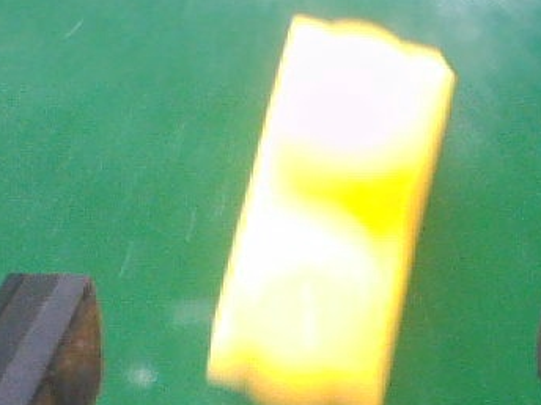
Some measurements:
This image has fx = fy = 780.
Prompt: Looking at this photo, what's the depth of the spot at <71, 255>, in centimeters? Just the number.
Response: 20.0

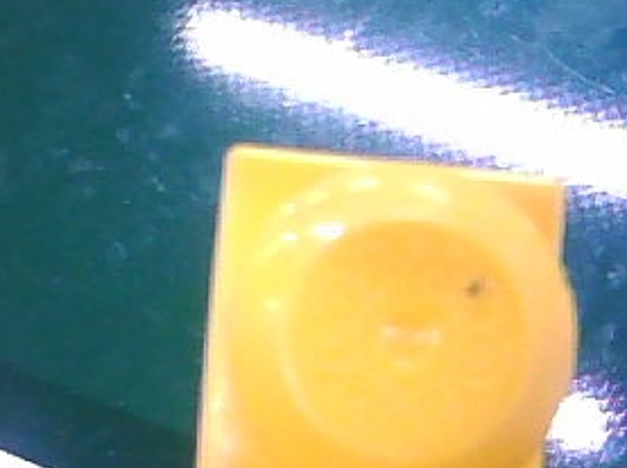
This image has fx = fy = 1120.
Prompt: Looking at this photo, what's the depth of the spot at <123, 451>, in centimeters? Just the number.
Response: 33.1

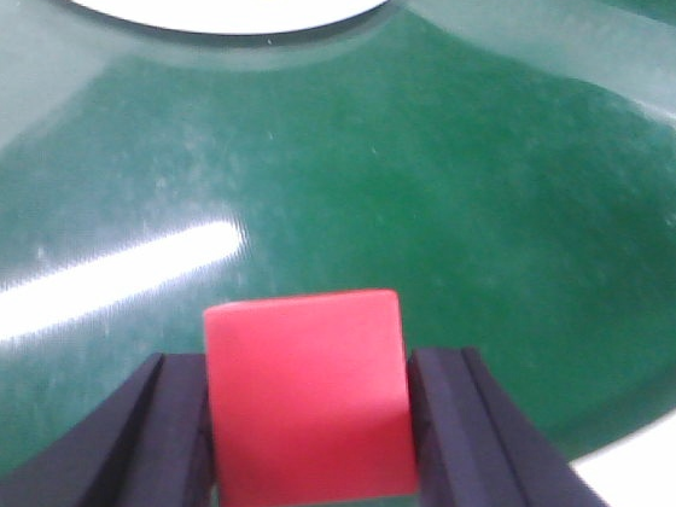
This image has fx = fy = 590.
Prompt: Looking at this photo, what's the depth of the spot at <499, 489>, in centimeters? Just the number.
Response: 8.0

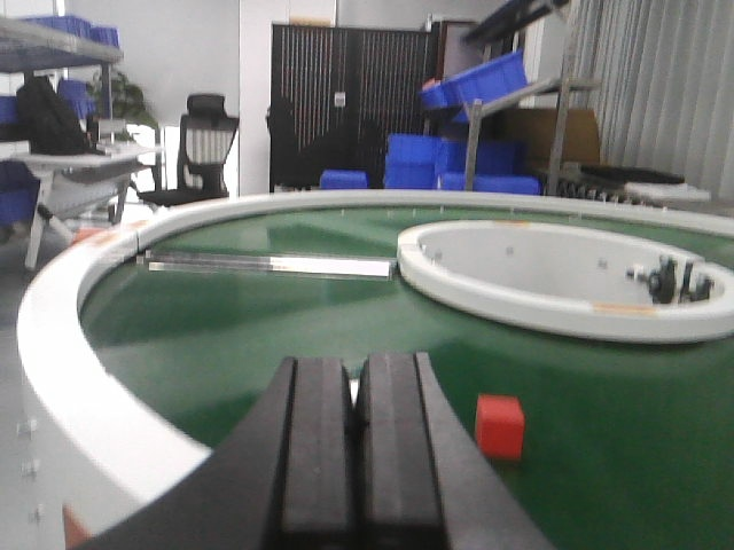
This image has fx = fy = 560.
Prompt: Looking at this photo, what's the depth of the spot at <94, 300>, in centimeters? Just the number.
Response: 81.4

